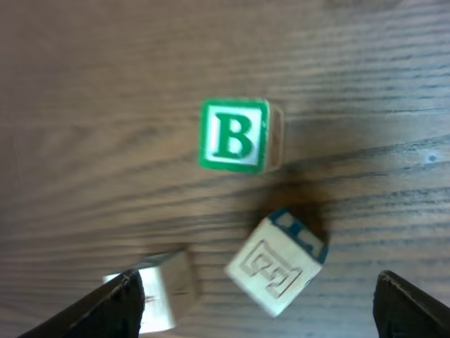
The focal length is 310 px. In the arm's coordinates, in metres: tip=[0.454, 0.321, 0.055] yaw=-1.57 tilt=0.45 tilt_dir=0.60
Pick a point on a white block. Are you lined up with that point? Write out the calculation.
White block: at (273, 267)
Going straight down, the gripper lands at: (278, 254)
Gap right in the image ≈ -0.002 m
Gap up in the image ≈ -0.006 m
Image right, in the arm's axes = (cos(yaw), sin(yaw)) = (cos(-1.57), sin(-1.57)) = (0.001, -1.000)
Image up, in the arm's axes = (-sin(yaw), cos(yaw)) = (1.000, 0.001)
Move = gap right * image right + gap up * image up = -0.002 * (0.001, -1.000) + (-0.006) * (1.000, 0.001) = (-0.006, 0.002) m
New position = tip + move = (0.454, 0.321) + (-0.006, 0.002) = (0.448, 0.323) m
Length of the move = sqrt((-0.006)^2 + 0.002^2) = 0.006 m
Lined up (within 0.02 m)? 0.006 < 0.02, so yes
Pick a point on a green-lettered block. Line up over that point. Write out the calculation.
Green-lettered block: at (241, 135)
Going straight down, the gripper lands at: (278, 254)
Gap right in the image ≈ -0.016 m
Gap up in the image ≈ 0.048 m
Image right, in the arm's axes = (cos(yaw), sin(yaw)) = (cos(-1.57), sin(-1.57)) = (0.001, -1.000)
Image up, in the arm's axes = (-sin(yaw), cos(yaw)) = (1.000, 0.001)
Move = gap right * image right + gap up * image up = -0.016 * (0.001, -1.000) + 0.048 * (1.000, 0.001) = (0.048, 0.016) m
New position = tip + move = (0.454, 0.321) + (0.048, 0.016) = (0.502, 0.337) m
Length of the move = sqrt(0.048^2 + 0.016^2) = 0.051 m
Lined up before the move (within 0.02 m)? 0.051 >= 0.02, so no
